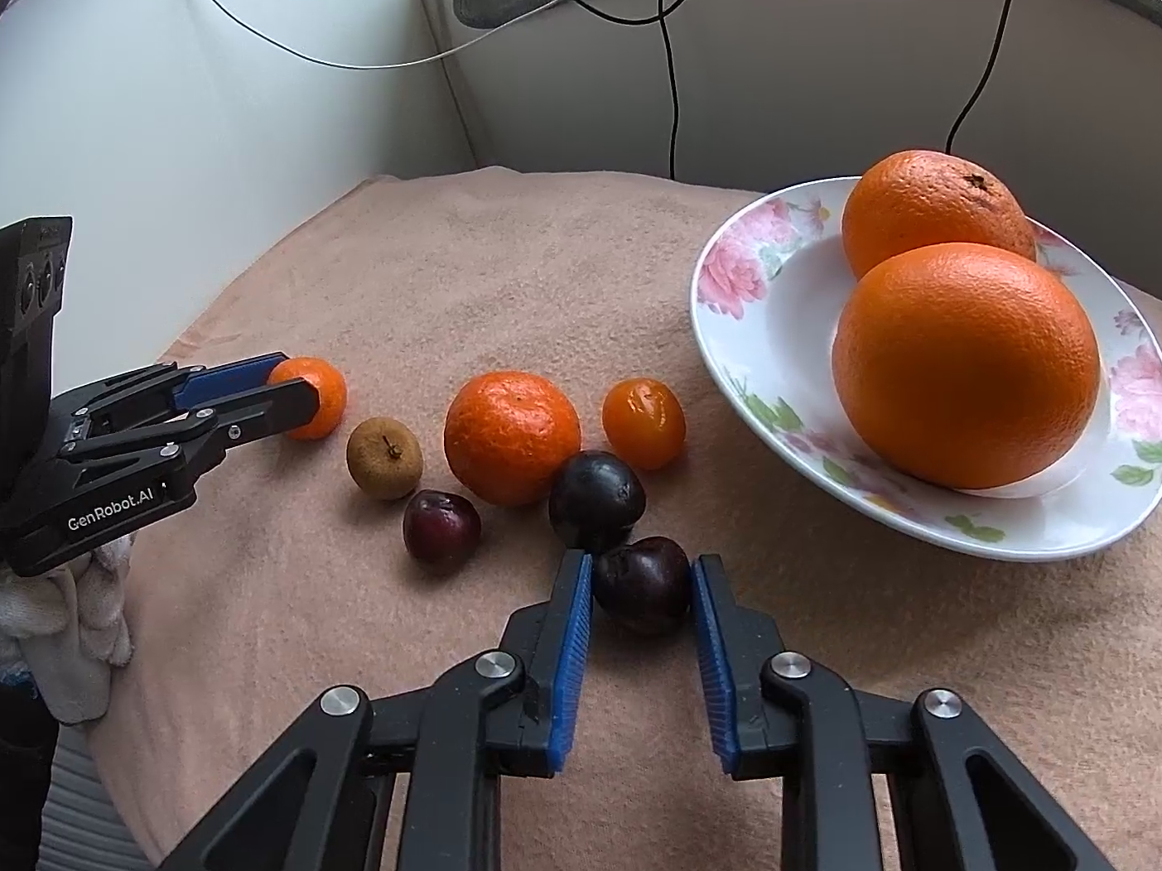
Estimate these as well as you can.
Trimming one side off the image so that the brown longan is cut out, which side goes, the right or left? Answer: left
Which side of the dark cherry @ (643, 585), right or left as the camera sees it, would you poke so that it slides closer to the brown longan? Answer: right
